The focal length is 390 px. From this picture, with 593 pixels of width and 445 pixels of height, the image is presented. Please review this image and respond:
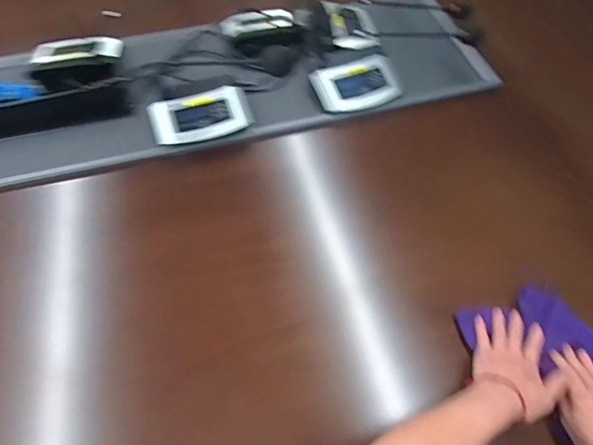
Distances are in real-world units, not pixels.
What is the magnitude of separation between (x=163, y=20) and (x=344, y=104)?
105.1 cm

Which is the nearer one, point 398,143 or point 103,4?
point 398,143

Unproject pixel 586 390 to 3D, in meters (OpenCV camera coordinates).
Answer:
(0.392, 0.226, 0.520)

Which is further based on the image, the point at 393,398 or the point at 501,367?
the point at 393,398

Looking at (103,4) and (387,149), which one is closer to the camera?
(387,149)

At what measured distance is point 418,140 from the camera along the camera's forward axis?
1.068 meters

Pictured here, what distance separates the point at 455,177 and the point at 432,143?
111 millimetres

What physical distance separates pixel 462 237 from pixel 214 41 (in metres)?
0.857

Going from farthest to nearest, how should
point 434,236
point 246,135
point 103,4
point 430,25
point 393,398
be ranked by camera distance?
point 393,398, point 103,4, point 434,236, point 430,25, point 246,135

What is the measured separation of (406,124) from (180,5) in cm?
102.3

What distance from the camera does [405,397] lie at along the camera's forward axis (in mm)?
2051

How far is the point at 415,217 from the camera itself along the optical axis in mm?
1224

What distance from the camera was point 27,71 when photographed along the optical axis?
2.826ft

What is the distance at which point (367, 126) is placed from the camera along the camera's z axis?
1.175m

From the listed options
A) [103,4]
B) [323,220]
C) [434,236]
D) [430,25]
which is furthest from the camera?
[323,220]

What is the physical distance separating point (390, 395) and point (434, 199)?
1.466 metres

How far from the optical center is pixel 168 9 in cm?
148.7

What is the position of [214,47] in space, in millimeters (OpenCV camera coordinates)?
(-196, -416, 917)

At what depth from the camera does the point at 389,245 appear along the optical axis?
136.1cm

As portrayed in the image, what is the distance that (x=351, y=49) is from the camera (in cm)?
90.8

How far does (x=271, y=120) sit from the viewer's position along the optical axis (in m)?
1.007

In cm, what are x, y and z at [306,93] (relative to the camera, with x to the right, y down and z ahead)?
(2.4, -31.1, 92.9)

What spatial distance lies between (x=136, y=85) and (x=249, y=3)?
71.2 cm
